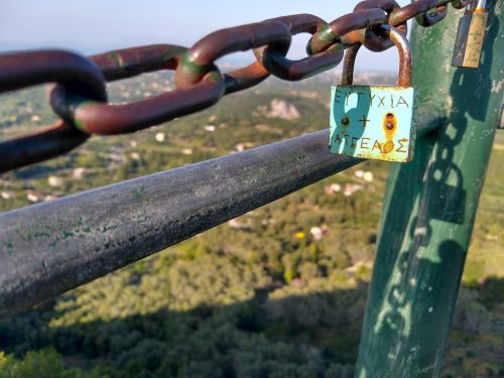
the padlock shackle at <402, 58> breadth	0.04m.
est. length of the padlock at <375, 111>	0.08m.
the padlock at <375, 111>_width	0.05m.
